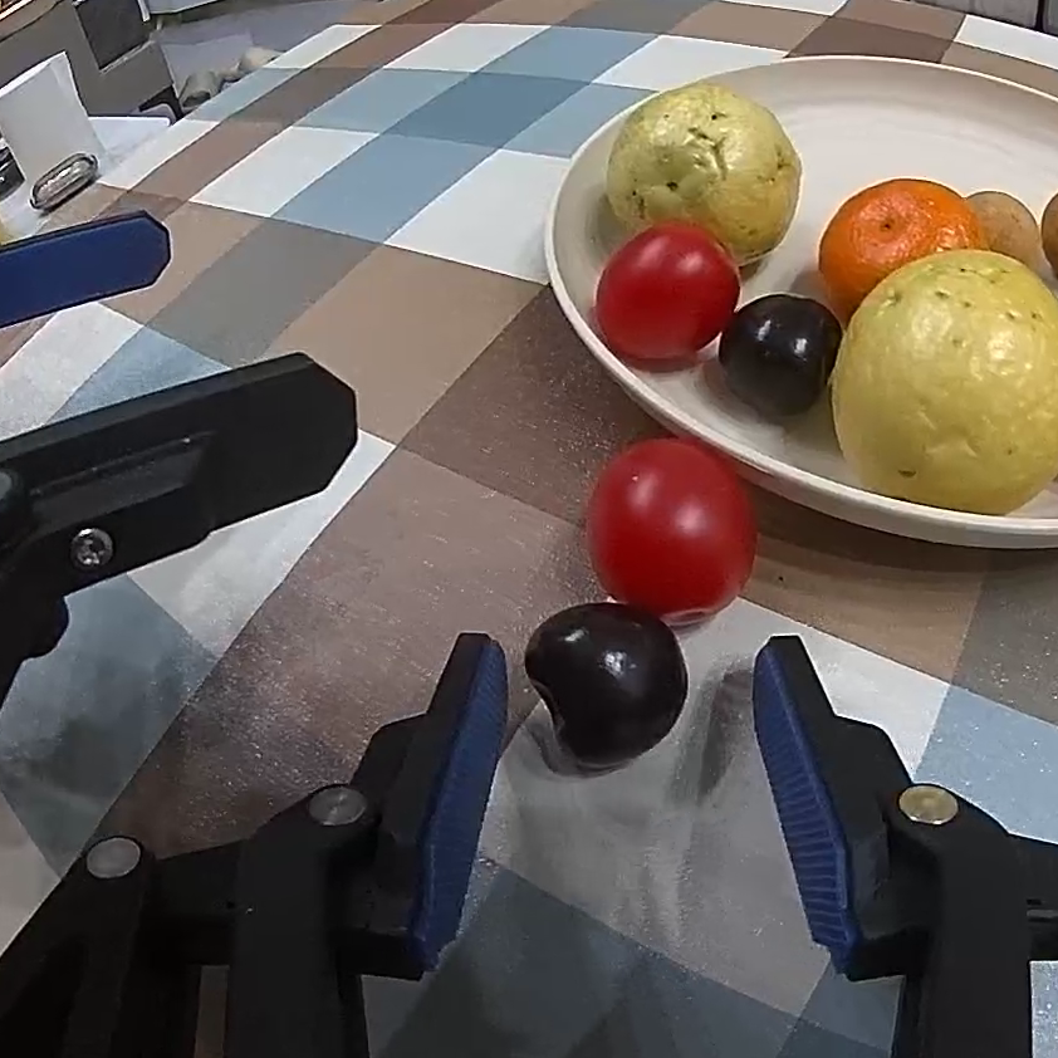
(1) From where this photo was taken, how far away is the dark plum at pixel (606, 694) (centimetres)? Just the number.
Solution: 11.4
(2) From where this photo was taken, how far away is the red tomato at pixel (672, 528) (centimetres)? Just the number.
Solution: 12.2
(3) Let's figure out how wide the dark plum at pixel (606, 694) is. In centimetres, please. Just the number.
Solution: 2.3
